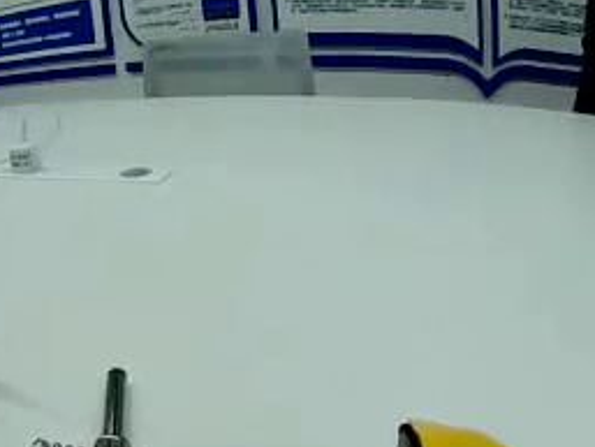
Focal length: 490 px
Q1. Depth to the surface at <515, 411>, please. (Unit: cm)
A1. 23.2cm

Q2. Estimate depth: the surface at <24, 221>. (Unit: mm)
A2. 447mm

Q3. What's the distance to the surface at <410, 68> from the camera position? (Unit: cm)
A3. 208.9cm

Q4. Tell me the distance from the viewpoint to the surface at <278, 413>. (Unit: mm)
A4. 235mm

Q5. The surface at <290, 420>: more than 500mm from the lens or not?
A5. no

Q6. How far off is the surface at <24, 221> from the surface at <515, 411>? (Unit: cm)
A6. 46.7cm

